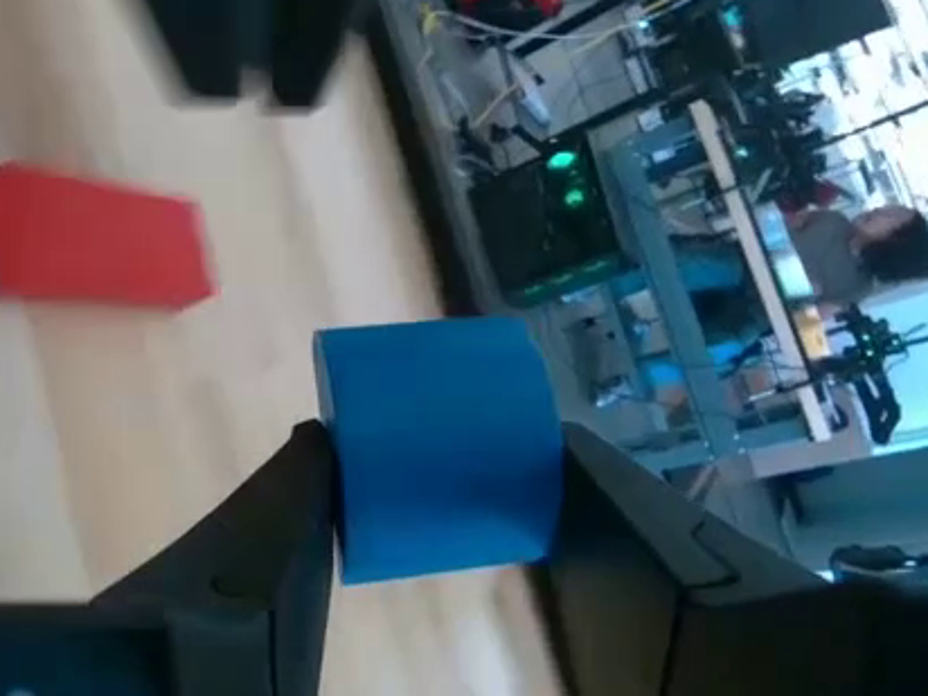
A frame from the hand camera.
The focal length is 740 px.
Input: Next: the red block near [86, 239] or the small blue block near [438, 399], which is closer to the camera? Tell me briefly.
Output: Closer: the small blue block
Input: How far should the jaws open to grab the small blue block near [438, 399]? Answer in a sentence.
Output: It's about 2.9 centimeters across.
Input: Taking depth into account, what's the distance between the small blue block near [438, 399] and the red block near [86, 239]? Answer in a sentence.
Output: My estimate is 11.9 centimeters.
